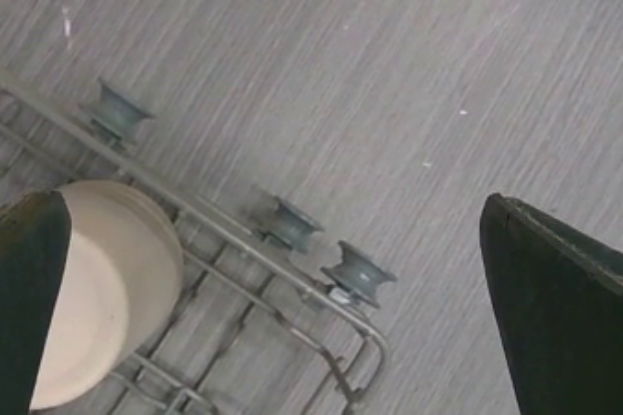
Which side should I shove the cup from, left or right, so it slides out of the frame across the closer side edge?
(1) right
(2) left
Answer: 1
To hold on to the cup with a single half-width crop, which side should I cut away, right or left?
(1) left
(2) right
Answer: 2
